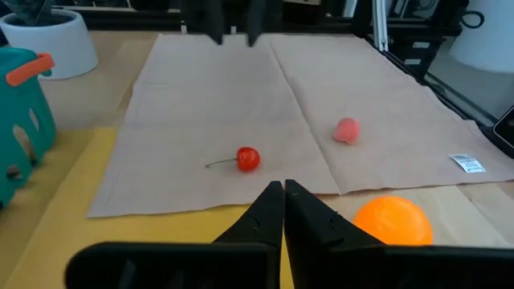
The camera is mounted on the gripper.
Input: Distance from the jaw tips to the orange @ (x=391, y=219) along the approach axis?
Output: 2.3 inches
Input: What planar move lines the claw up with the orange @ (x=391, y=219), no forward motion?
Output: right by 3.3 inches; down by 2.2 inches
